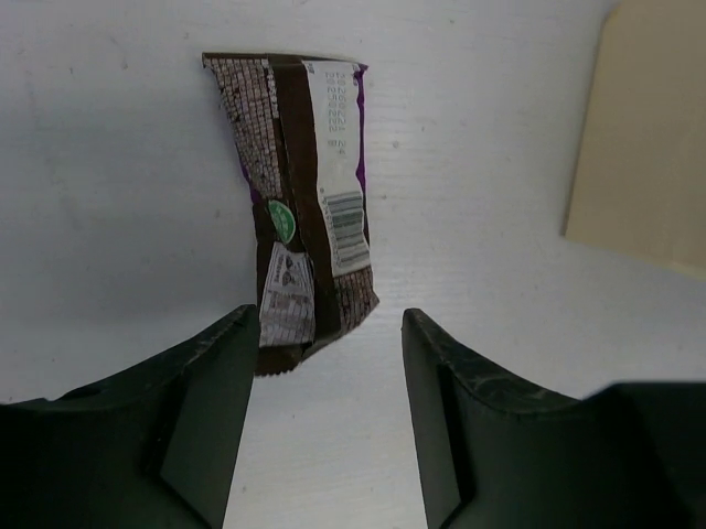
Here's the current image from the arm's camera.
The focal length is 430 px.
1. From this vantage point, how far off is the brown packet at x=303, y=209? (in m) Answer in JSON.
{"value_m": 0.16}
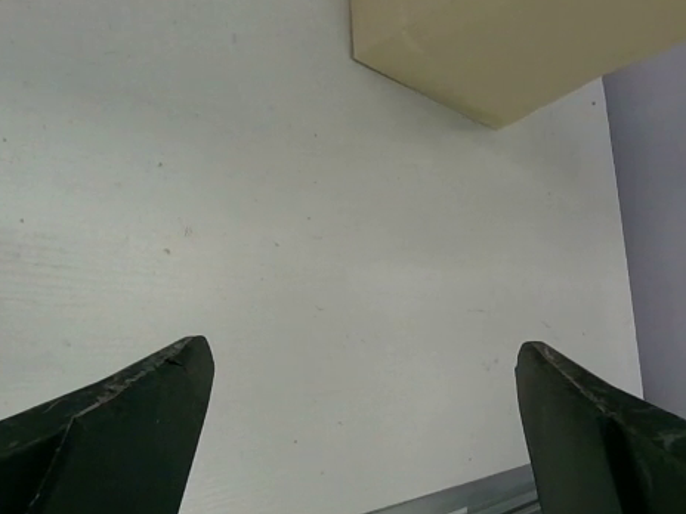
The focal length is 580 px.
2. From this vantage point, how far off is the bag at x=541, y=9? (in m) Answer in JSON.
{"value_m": 0.42}
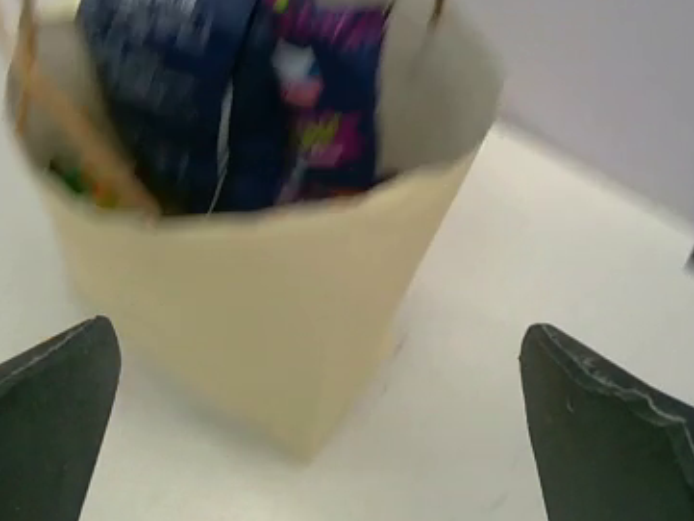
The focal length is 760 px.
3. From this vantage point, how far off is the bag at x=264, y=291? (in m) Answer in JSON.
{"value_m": 0.32}
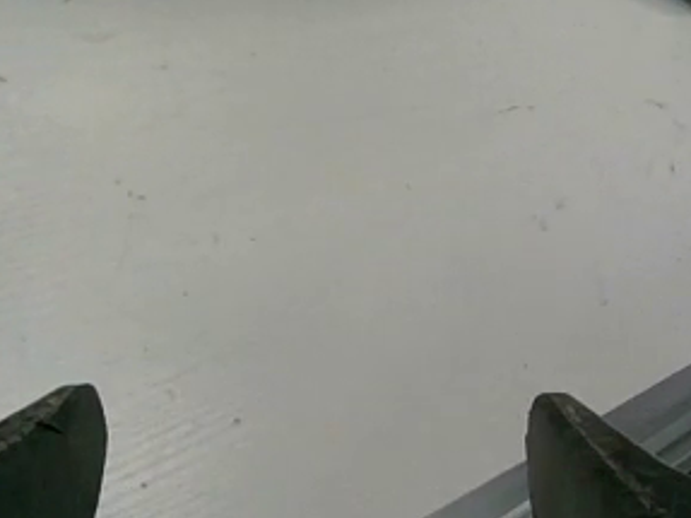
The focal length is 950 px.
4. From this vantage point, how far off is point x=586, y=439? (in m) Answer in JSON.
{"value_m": 0.12}
